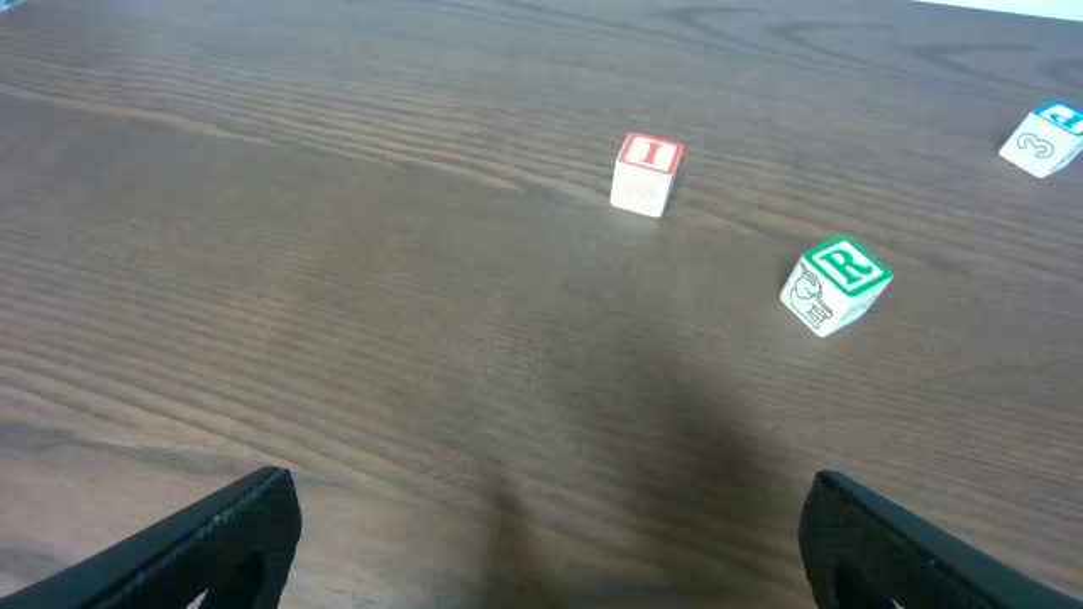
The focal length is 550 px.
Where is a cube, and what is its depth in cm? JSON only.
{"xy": [840, 278], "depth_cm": 24.1}
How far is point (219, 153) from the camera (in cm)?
33.3
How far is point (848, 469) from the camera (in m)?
0.219
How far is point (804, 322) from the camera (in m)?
0.262
